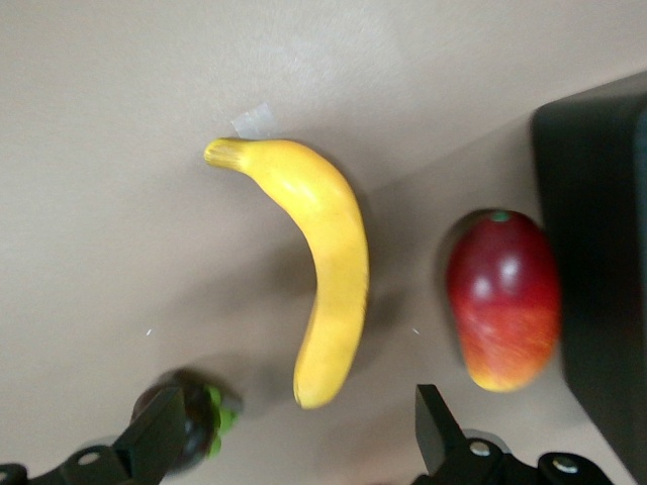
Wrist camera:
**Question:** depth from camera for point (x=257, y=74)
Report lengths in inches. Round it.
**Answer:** about 9 inches

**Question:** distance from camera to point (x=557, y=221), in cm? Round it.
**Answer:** about 23 centimeters

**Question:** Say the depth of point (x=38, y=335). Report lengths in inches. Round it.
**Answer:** about 11 inches

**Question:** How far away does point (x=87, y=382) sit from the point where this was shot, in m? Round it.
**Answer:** about 0.29 meters

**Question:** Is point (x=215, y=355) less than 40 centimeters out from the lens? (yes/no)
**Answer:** yes

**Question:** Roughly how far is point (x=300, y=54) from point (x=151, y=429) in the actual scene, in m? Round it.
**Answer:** about 0.20 meters

